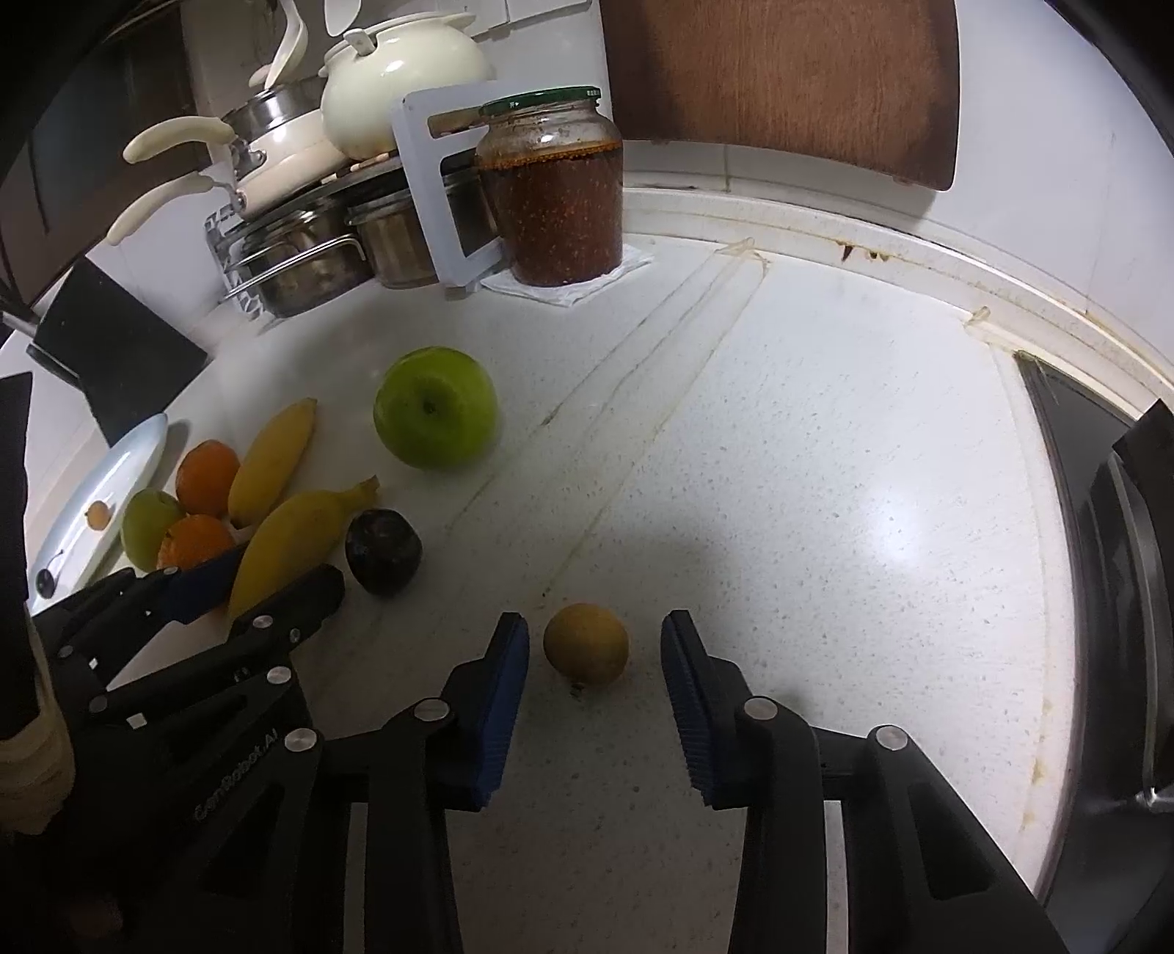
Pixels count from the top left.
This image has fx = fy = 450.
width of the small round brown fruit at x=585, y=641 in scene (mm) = 23
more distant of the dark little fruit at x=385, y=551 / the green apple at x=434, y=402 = green apple
